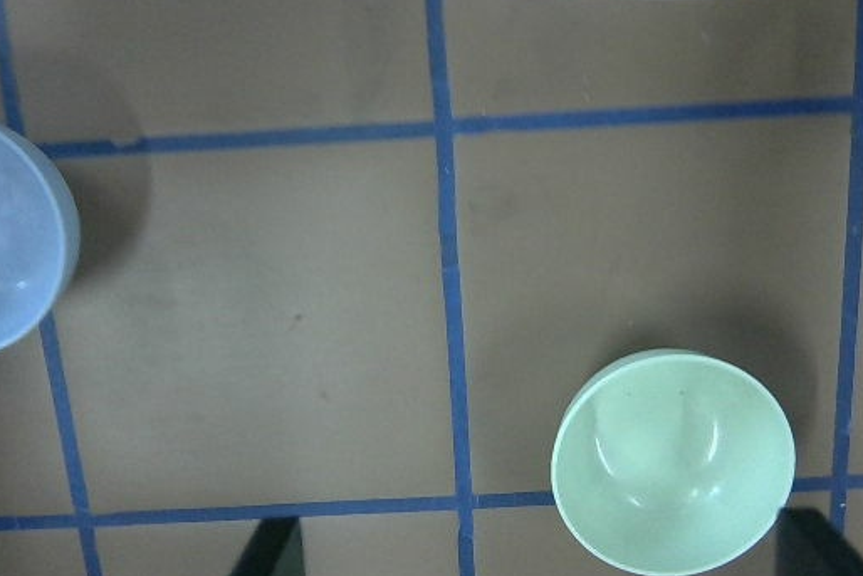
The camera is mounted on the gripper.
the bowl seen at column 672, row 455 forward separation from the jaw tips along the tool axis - 0.31 metres
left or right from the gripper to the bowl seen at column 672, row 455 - Right
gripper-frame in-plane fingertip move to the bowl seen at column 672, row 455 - 0.11 metres right; 0.10 metres down
